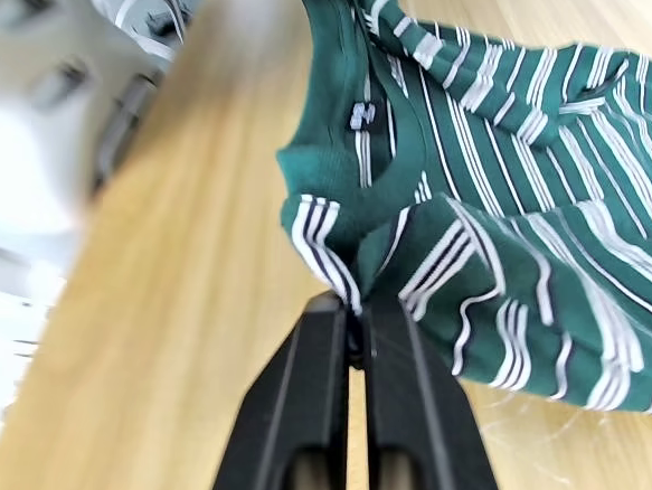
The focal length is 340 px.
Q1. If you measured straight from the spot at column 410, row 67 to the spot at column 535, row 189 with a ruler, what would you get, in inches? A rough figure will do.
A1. 5 in

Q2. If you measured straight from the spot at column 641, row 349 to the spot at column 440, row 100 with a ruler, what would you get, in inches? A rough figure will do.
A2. 7 in

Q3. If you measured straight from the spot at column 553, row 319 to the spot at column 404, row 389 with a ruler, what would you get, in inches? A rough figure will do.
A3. 3 in

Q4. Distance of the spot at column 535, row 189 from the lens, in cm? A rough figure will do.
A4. 19 cm

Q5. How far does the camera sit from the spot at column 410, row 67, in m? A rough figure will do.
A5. 0.24 m

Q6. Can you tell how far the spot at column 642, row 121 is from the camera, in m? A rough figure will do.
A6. 0.24 m

